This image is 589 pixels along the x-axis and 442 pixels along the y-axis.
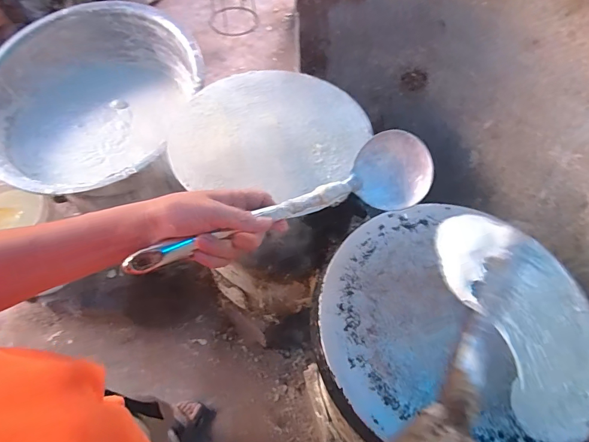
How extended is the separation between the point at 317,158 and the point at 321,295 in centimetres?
25.7

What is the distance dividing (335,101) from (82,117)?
713mm

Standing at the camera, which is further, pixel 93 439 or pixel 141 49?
pixel 141 49

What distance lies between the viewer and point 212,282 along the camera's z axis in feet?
4.716

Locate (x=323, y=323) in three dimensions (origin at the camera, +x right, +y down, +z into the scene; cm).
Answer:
(4.0, 14.2, 55.0)

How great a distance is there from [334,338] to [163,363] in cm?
100.2

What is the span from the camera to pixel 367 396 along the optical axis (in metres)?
0.497

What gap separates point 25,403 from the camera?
0.240 metres

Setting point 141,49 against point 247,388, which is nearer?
point 141,49

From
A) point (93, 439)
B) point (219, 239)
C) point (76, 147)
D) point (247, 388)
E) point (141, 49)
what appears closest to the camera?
point (93, 439)

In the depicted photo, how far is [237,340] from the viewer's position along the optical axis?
137.4cm

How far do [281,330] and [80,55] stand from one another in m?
1.072

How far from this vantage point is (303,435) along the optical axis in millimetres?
1210

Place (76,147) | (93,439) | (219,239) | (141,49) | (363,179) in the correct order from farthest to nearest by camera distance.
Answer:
(141,49)
(76,147)
(363,179)
(219,239)
(93,439)

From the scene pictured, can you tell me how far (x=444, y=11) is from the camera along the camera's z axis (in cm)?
93.1

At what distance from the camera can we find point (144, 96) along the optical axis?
118.4cm

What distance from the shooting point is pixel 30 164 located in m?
0.976

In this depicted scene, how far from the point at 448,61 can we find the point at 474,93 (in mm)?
109

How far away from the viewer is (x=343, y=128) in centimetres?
74.6

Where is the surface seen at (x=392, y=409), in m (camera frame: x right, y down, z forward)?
(0.121, 0.234, 0.488)

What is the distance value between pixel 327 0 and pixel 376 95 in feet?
0.979

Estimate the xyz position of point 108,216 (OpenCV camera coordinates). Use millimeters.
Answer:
(-167, -4, 354)
